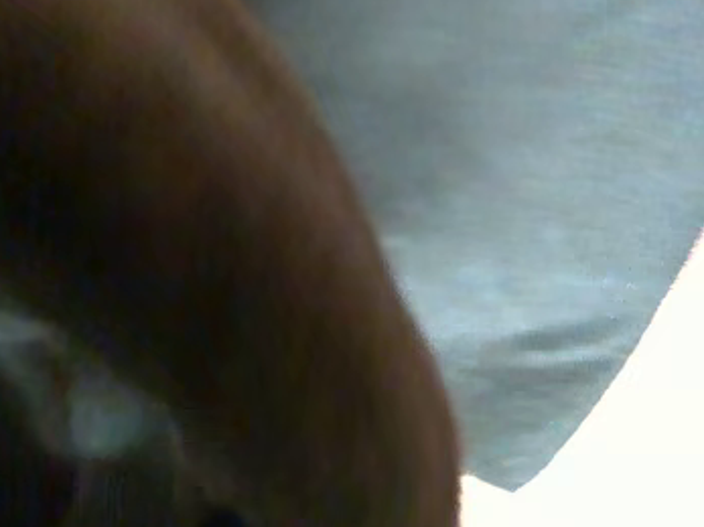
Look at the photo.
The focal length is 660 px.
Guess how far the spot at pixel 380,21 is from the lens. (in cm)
That's 17.2 cm.

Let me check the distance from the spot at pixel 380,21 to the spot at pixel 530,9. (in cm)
4.0 cm or so.

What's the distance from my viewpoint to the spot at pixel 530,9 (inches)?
6.8 in or so.

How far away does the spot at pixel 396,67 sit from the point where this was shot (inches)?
7.0 in.

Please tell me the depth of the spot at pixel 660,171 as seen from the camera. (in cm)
That's 20.6 cm.

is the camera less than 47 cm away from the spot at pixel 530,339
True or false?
true

